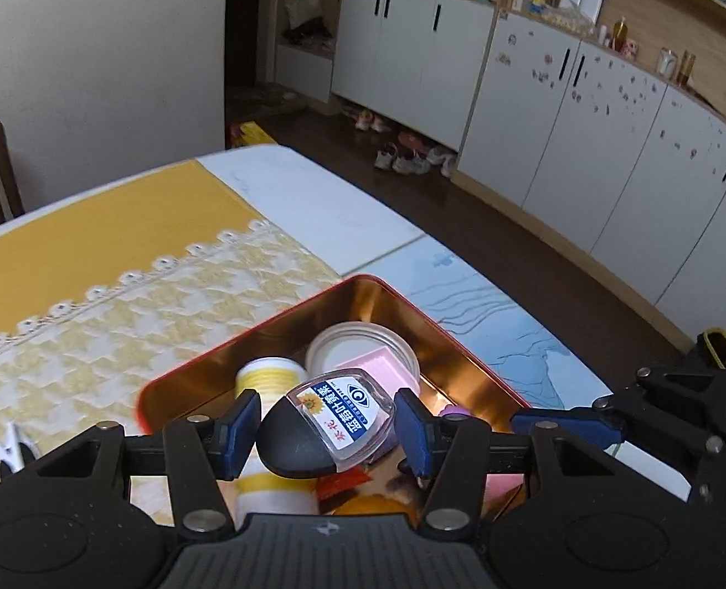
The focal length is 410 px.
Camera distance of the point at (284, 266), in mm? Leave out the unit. 371
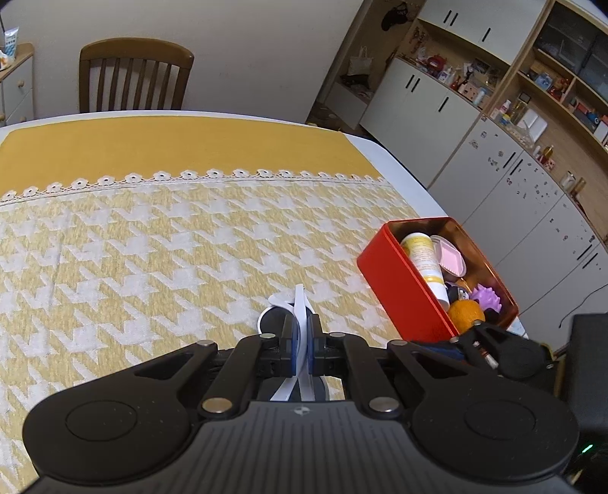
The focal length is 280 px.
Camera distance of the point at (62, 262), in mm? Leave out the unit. 190
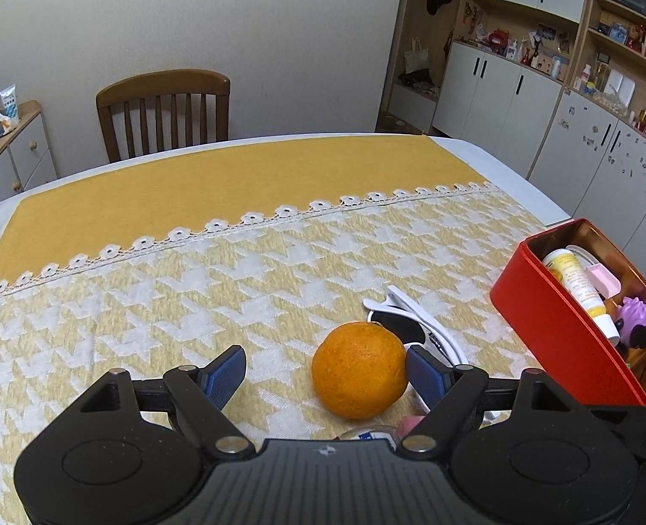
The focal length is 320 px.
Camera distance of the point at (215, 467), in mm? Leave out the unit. 50
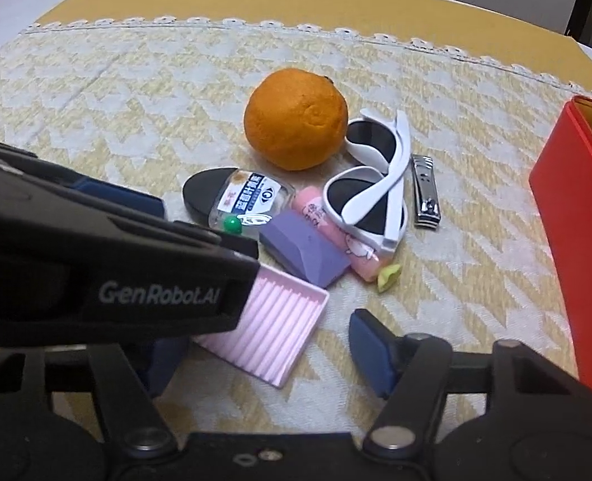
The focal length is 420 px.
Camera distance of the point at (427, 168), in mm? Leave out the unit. 227
